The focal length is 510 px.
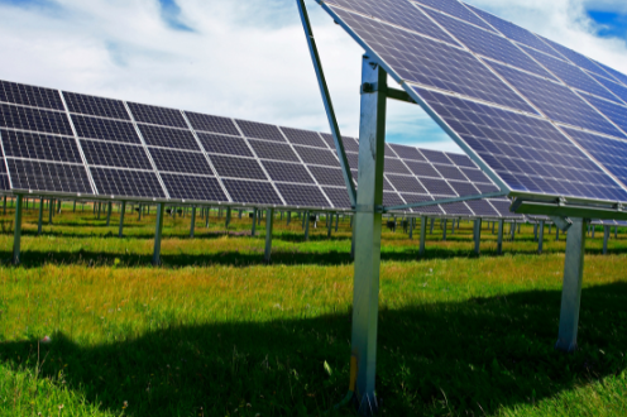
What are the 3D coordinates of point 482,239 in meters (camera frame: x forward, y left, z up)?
(39.44, -13.34, -2.45)

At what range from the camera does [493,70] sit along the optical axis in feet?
23.0

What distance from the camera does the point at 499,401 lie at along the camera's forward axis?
527cm

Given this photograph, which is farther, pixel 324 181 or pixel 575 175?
pixel 324 181

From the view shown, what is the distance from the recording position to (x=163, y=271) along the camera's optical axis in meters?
13.7

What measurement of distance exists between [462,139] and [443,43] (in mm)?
3233

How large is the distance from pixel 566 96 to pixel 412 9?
9.36 ft

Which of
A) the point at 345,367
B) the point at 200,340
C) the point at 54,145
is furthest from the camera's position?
the point at 54,145

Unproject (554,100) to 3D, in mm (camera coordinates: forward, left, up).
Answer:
(7331, -3554, 1596)

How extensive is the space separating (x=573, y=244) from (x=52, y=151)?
15226mm

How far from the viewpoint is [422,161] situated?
27.5 meters

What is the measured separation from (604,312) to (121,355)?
29.2ft

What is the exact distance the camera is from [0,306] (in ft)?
29.3

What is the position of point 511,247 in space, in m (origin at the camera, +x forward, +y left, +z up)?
(31.89, -12.72, -2.48)

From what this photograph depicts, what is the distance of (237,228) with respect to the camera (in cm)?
4521

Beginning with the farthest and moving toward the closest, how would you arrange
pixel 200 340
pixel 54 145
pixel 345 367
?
pixel 54 145, pixel 200 340, pixel 345 367

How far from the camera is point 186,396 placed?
539 cm

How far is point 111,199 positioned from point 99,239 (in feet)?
32.8

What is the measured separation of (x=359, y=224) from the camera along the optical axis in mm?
5311

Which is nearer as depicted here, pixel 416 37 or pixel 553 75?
pixel 416 37

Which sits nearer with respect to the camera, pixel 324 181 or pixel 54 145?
pixel 54 145

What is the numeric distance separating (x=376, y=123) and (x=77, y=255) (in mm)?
14258

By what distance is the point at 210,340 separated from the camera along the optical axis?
7.29m
